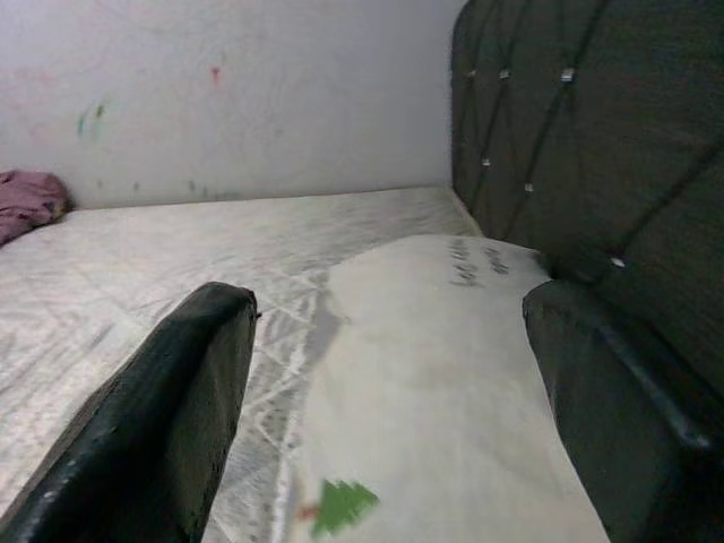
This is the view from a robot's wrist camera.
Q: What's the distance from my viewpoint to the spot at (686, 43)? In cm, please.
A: Maybe 37.6 centimetres.
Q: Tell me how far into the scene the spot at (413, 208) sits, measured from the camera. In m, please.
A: Roughly 1.275 metres.
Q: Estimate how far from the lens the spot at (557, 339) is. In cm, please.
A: It's about 9.2 centimetres away.
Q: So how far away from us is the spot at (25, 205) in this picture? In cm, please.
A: Looks like 133.2 centimetres.
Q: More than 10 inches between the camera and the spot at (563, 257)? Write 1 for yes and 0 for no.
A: 1
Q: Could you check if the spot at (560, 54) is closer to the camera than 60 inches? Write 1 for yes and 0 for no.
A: 1
